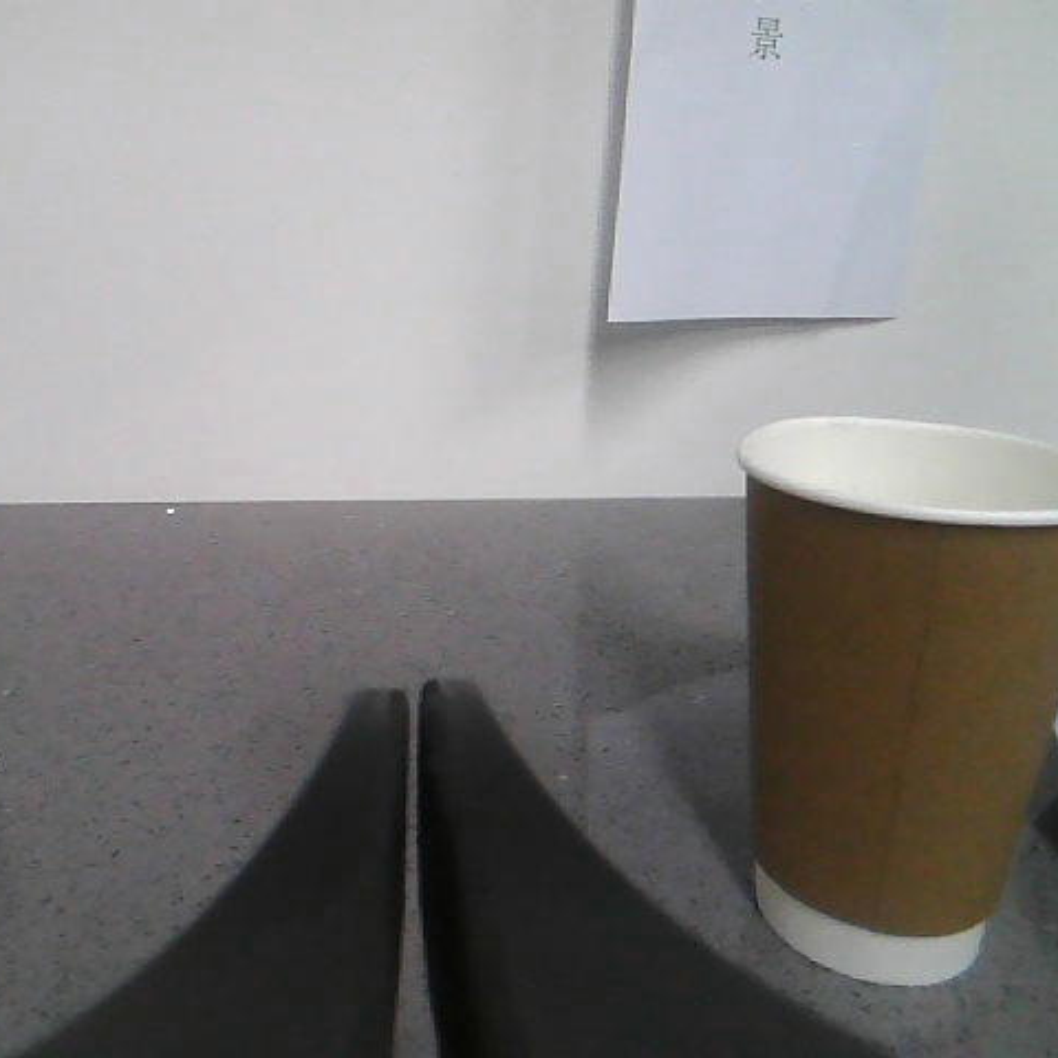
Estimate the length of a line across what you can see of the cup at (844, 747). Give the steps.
True size: about 14.6 cm
Endpoints: (781, 937), (953, 425)
Apparent size = sqrt((953 - 781)^2 + (937 - 425)^2) = 540 px
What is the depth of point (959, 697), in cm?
24.5
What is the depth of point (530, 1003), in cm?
6.3
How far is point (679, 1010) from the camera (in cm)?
6.2
